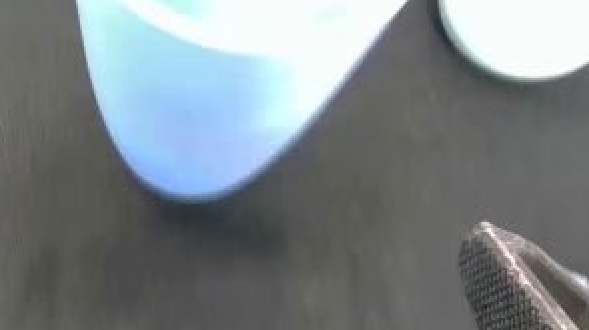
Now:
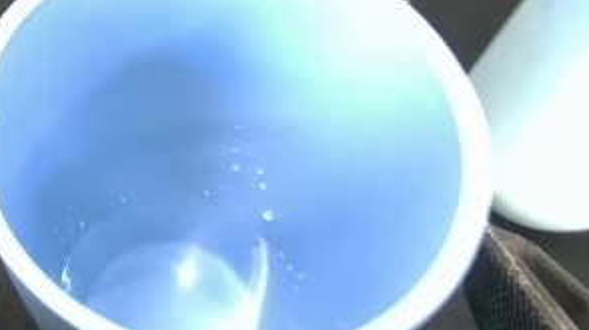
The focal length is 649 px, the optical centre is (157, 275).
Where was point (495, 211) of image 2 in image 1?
[463, 59]
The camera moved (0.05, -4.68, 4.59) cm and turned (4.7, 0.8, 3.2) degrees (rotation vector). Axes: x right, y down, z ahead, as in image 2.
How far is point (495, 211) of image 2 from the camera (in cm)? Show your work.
In image 1: (463, 59)
Lens distortion: small
Without the rotation = (463, 59) rotated by (-4.7, -0.8, -3.2) degrees = (434, 102)
Shift in y = 102 - 211 = -109 px
Pixels from centre = 102 - 275 = -173 px
Depth = (focal length * move down - pixels from centre * move ahead) / shift = (649 * (-4.68) - (-173) * 4.59) / (-109) = (-3037.32 - (-794.07)) / (-109) = -2243.25 / (-109) = 20.6 cm
